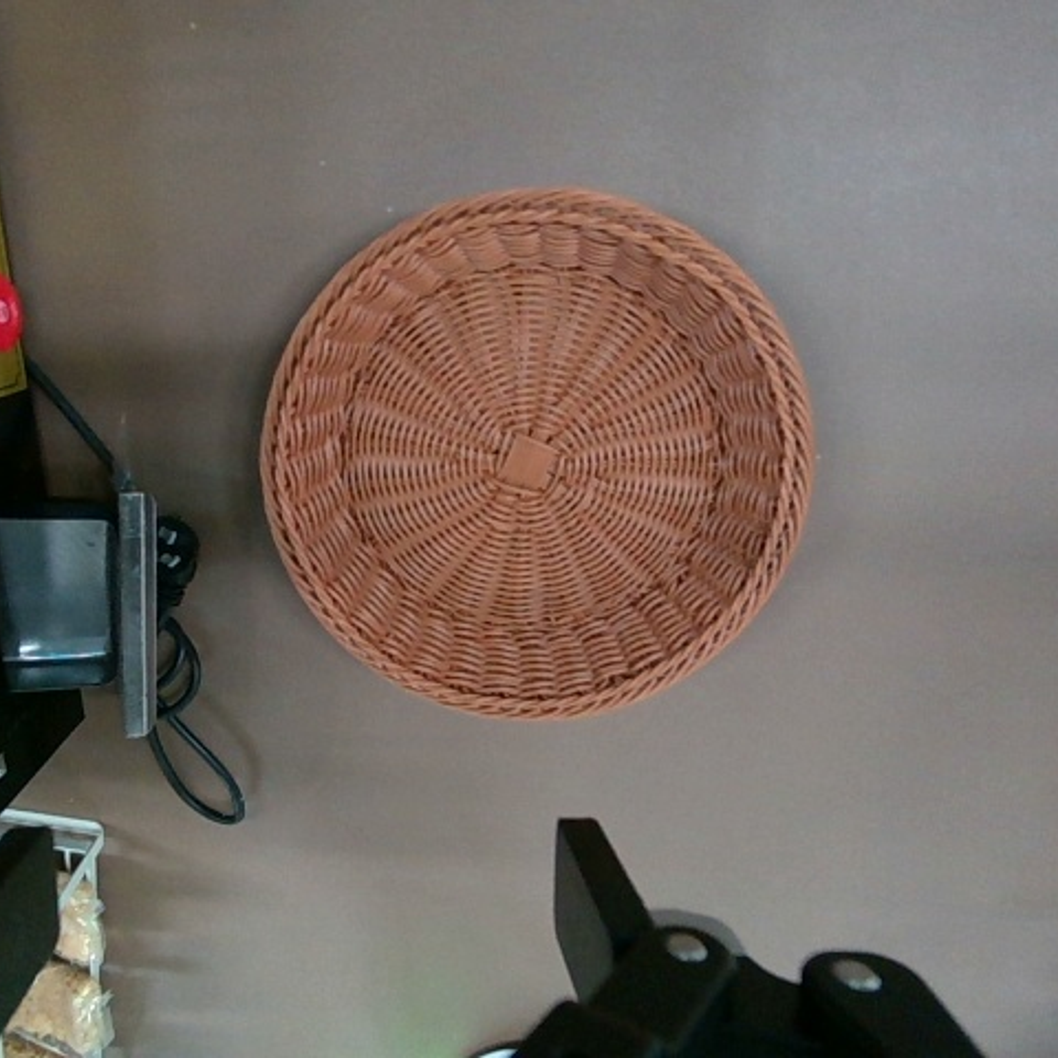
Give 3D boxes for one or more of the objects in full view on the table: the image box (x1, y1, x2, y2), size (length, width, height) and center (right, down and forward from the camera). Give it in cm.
- round wicker basket: [260, 190, 813, 719]; [28.4, 28.3, 5.4]; [0.1, -3.5, 48.8] cm

